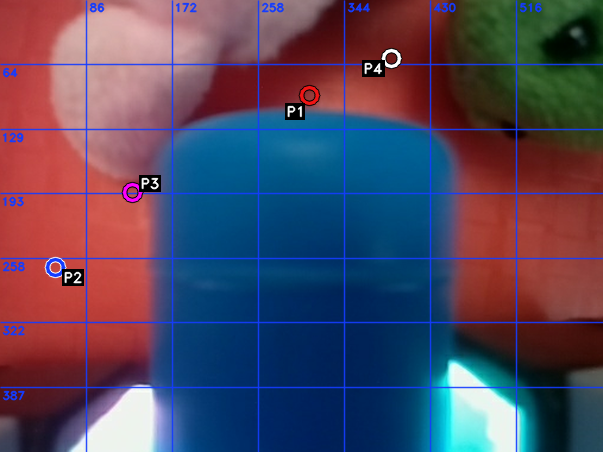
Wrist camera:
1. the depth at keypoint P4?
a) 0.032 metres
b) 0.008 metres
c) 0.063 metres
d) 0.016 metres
c) 0.063 metres
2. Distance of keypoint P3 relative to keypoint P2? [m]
0.018 metres
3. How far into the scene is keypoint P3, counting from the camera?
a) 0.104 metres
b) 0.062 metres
b) 0.062 metres
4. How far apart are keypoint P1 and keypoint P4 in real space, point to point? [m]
0.015 metres
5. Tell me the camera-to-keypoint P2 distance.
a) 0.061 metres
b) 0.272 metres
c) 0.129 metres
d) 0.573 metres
a) 0.061 metres
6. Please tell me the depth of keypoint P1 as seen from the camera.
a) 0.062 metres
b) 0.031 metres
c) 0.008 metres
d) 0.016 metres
a) 0.062 metres
